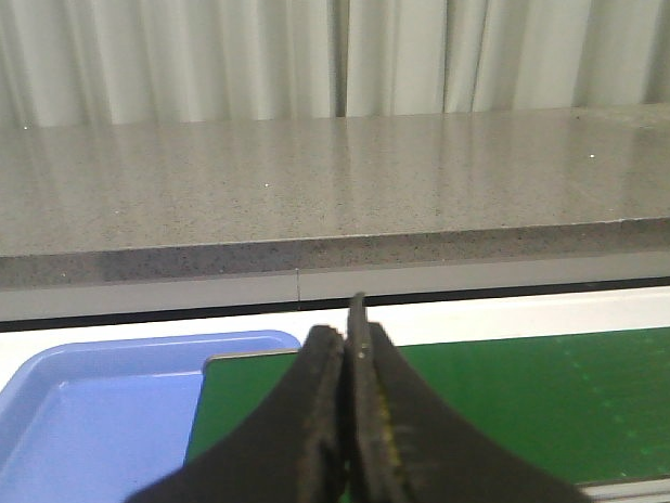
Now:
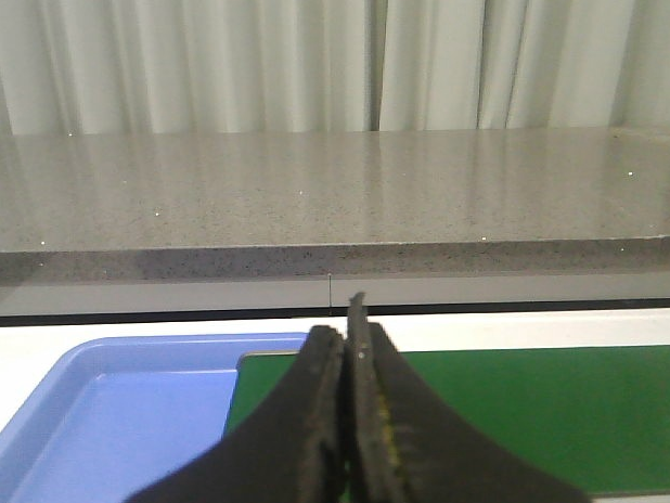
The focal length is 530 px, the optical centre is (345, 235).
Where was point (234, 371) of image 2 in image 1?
[199, 373]
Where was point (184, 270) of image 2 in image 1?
[147, 270]
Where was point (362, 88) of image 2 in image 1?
[327, 74]
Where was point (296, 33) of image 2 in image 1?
[257, 18]
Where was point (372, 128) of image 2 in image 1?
[338, 114]
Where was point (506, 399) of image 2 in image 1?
[471, 391]
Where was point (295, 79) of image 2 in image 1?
[258, 66]
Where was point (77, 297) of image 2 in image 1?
[36, 301]
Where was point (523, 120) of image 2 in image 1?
[488, 103]
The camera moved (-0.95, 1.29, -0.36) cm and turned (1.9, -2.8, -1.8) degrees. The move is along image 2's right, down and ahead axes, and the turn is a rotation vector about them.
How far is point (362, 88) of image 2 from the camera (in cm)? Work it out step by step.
Same point in image 1: (327, 74)
Lens distortion: small
Without the rotation = (327, 74) rotated by (-1.9, 2.8, 1.8) degrees = (358, 93)
Parallax in y = 93 - 88 = 5 px, too small to triangulate
Estimated depth: about 119.9 cm
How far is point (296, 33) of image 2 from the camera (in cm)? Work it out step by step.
Same point in image 1: (257, 18)
Lens distortion: small
Without the rotation = (257, 18) rotated by (-1.9, 2.8, 1.8) degrees = (291, 37)
Parallax in x = 291 - 296 = -5 px, too small to triangulate
Estimated depth: about 113.8 cm
